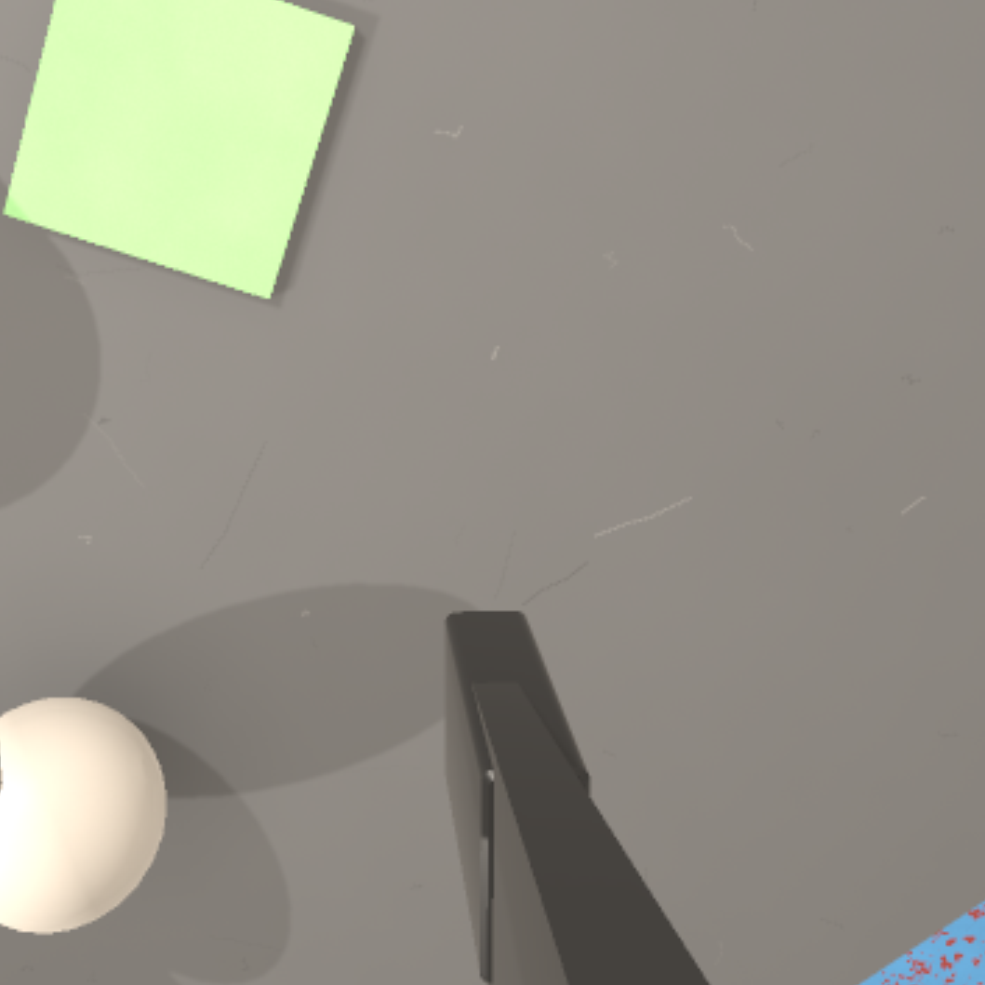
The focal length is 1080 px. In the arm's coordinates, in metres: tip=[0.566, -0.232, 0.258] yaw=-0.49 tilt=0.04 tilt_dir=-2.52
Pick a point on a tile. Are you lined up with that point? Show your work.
Tile: at (174, 115)
Where the gripper would land: (299, 336)
Error right in the image: about -0.028 m
Error up in the image: about 0.054 m
Image right, in the arm's axes = (cos(yaw), sin(yaw)) = (cos(-0.49), sin(-0.49)) = (0.882, -0.471)
Image up, in the arm's axes = (-sin(yaw), cos(yaw)) = (0.471, 0.882)
Move = error right * image right + error up * image up = -0.028 * (0.882, -0.471) + 0.054 * (0.471, 0.882) = (0.001, 0.061) m
New position = tip + move = (0.566, -0.232) + (0.001, 0.061) = (0.567, -0.171) m
Length of the move = sqrt(0.001^2 + 0.061^2) = 0.061 m
Lined up (within 0.02 m)? 0.061 >= 0.02, so no
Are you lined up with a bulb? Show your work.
Bulb: at (62, 818)
Where the gripper would land: (299, 336)
Error right in the image: about -0.056 m
Error up in the image: about -0.103 m
Image right, in the arm's axes = (cos(yaw), sin(yaw)) = (cos(-0.49), sin(-0.49)) = (0.882, -0.471)
Image up, in the arm's axes = (-sin(yaw), cos(yaw)) = (0.471, 0.882)
Move = error right * image right + error up * image up = -0.056 * (0.882, -0.471) + (-0.103) * (0.471, 0.882) = (-0.098, -0.064) m
New position = tip + move = (0.566, -0.232) + (-0.098, -0.064) = (0.468, -0.296) m
Length of the move = sqrt((-0.098)^2 + (-0.064)^2) = 0.117 m
Lined up (within 0.02 m)? 0.117 >= 0.02, so no
